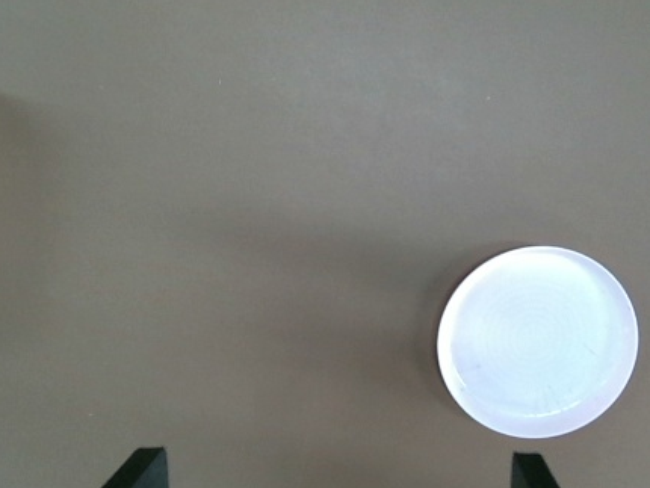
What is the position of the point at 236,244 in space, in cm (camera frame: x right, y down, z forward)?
(-8.2, 0.0, 56.3)

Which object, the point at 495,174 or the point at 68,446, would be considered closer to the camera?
the point at 495,174

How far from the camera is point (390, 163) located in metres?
0.534

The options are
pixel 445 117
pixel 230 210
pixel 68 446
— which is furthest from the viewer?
pixel 68 446

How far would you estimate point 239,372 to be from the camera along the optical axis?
1.906ft

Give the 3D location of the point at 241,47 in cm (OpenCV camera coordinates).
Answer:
(-7.4, -17.6, 53.6)

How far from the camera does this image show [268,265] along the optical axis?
562 millimetres

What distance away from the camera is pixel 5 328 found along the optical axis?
0.604 m

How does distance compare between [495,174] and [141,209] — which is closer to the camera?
[495,174]

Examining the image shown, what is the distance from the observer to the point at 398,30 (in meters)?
0.517

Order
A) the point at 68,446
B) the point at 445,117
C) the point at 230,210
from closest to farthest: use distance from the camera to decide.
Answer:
the point at 445,117, the point at 230,210, the point at 68,446

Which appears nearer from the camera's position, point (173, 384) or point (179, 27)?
point (179, 27)

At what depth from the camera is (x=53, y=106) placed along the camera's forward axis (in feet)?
1.853

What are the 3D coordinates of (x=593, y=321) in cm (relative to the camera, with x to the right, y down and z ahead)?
(25.1, 7.2, 52.4)

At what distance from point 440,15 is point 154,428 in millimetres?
481

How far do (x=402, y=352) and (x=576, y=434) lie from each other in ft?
0.625

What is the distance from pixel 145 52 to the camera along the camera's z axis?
54.7 centimetres

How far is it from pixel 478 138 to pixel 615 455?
340 millimetres

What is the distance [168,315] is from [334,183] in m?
0.206

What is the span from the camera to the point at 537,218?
0.525 m

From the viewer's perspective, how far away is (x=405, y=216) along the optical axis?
1.770ft

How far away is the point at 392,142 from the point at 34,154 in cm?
33.5

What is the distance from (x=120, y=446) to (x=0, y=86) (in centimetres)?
36.3
